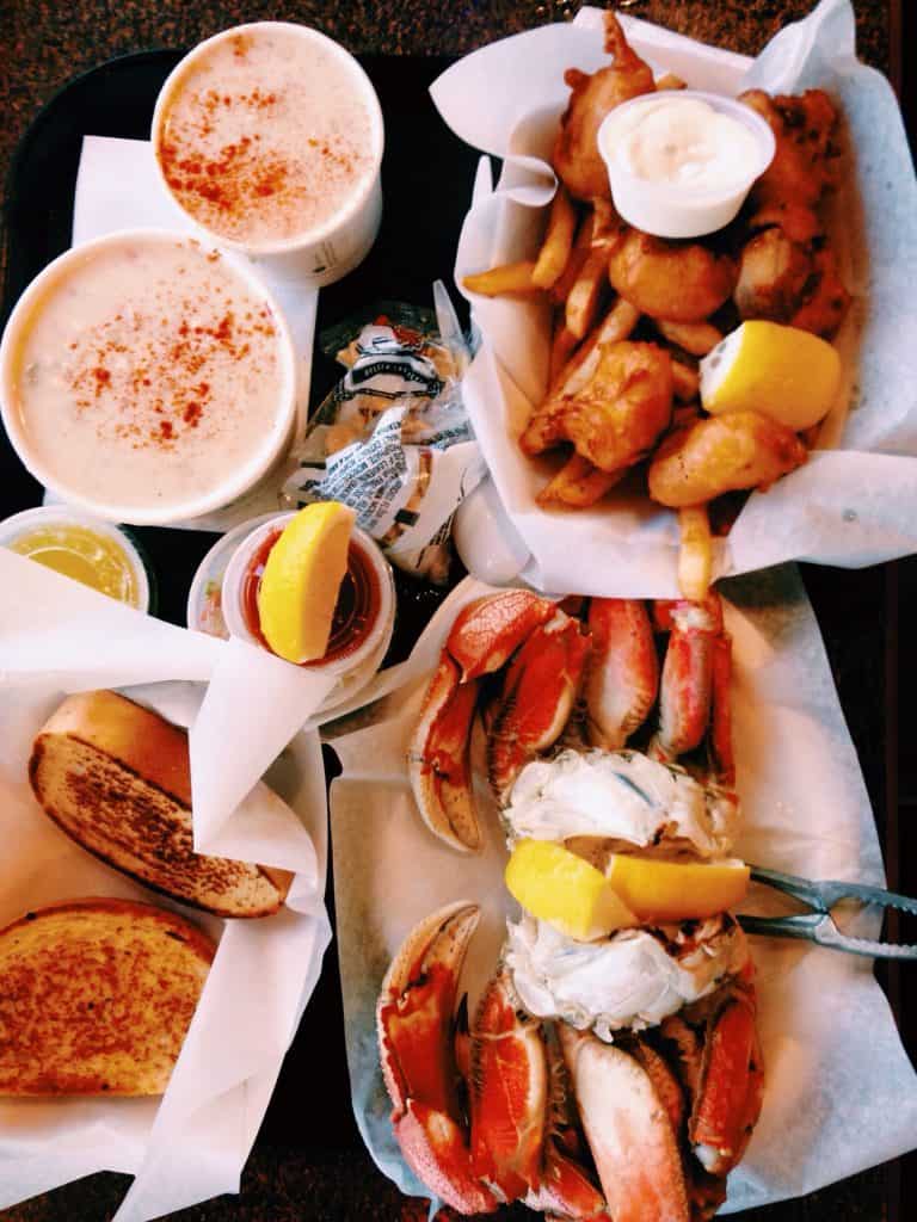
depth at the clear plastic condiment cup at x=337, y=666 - 579 mm.
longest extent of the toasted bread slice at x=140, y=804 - 115 mm.
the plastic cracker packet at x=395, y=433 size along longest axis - 102 mm.
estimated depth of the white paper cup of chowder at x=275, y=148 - 598 mm.
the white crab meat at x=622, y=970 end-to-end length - 86 mm.
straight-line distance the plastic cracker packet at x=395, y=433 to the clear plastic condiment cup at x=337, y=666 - 88 mm.
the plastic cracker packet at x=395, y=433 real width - 65 mm.
